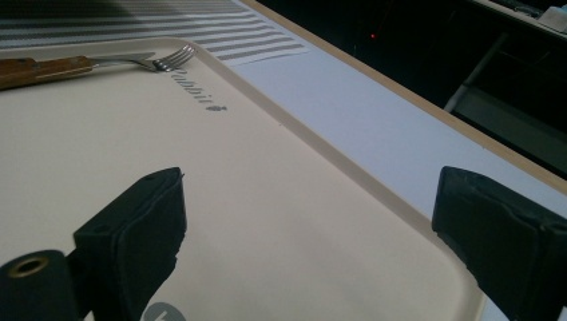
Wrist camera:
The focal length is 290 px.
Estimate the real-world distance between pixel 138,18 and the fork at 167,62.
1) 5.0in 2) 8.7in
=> 1) 5.0in
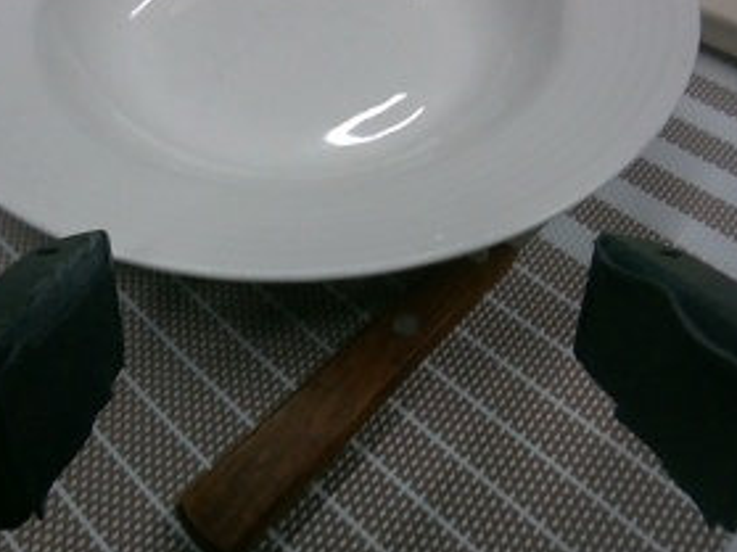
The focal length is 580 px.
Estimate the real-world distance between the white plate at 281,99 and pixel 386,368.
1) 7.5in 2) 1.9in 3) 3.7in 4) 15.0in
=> 3) 3.7in
